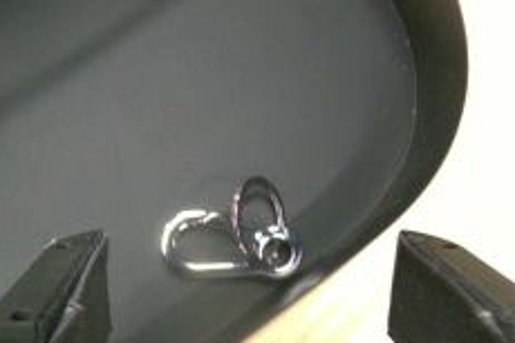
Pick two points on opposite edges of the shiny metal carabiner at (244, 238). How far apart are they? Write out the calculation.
True size ≈ 4.3 cm
Opposite edges: (178, 270), (285, 220)
Size in pixels = √((285 − 178)² + (270 − 220)²) = 118 px
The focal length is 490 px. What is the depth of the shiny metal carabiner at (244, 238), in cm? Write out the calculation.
Distance = focal length × true size ÷ size in pixels = 490 × 4.3 ÷ 118 = 17.9 cm
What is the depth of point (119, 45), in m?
0.178
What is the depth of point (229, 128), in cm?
17.9
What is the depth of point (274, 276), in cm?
17.3
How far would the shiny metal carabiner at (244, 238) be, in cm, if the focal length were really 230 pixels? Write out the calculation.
Distance = focal length × true size ÷ size in pixels = 230 × 4.3 ÷ 118 = 8.4 cm
